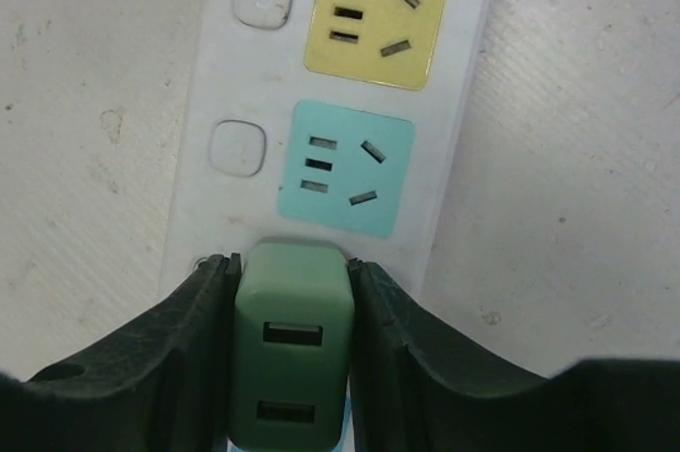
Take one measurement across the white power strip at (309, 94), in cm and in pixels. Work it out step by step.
True size ≈ 7.9 cm
Endpoints: (193, 76), (460, 118)
Size in pixels = √((460 - 193)² + (118 - 76)²) = 270 px
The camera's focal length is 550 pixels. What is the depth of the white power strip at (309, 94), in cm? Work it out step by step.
Depth = focal length · true size / size in pixels = 550 · 7.9 / 270 = 16.1 cm
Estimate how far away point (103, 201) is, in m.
0.217
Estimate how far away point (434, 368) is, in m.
0.075
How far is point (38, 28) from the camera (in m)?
0.214
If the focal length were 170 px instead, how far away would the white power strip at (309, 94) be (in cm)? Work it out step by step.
Depth = focal length · true size / size in pixels = 170 · 7.9 / 270 = 5.0 cm
